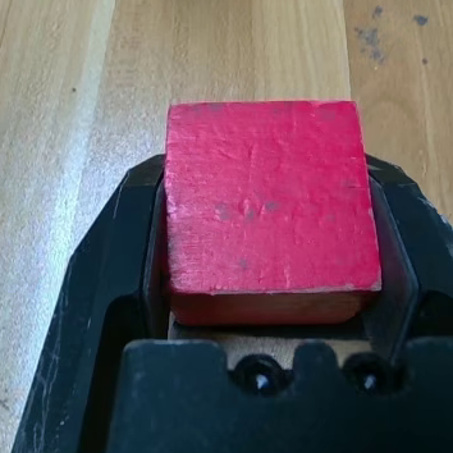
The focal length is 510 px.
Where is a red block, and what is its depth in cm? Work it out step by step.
Pixel: (273, 238)
Edges: (167, 216), (371, 210)
Span in the image = √((371 - 167)² + (216 - 210)²) = 204 px
True span ≈ 4.2 cm
Distance from the camera = focal length · true span / span in the image = 510 · 4.2 / 204 = 10.5 cm
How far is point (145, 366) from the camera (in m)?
0.061
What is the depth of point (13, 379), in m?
0.124
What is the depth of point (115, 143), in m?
0.154
